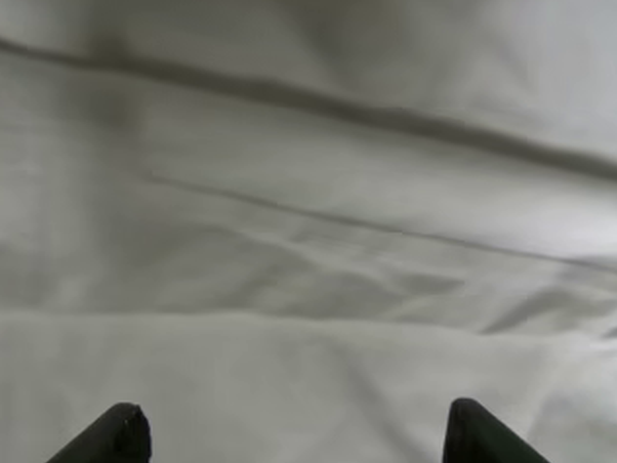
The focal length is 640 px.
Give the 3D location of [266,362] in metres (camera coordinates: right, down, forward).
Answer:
(-0.011, 0.034, 0.169)

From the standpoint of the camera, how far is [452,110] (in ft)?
0.53

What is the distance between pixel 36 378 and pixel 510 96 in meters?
0.14

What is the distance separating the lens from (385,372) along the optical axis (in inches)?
6.92

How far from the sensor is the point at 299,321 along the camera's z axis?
0.17 meters

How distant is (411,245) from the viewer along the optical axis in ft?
0.55

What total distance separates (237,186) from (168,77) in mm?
31

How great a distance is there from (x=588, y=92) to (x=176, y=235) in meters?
0.11

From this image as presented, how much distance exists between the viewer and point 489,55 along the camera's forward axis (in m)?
0.16

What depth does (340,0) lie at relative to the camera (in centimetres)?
14.9

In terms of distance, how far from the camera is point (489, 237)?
0.17m

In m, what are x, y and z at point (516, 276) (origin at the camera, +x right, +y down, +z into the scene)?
(0.056, 0.012, 0.175)

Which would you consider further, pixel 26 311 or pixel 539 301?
pixel 539 301

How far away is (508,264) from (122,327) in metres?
0.10

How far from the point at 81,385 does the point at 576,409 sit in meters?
0.14

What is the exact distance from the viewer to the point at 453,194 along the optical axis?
166 millimetres

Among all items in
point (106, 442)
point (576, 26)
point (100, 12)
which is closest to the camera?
point (106, 442)

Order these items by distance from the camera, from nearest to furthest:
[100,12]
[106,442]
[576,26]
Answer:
[106,442] < [100,12] < [576,26]

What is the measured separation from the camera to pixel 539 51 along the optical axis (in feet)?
0.53

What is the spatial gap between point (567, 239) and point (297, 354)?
79 millimetres

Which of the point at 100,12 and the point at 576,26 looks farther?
the point at 576,26

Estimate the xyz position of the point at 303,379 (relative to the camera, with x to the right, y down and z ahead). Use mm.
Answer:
(-2, 40, 172)

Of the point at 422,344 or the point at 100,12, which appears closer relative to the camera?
the point at 100,12
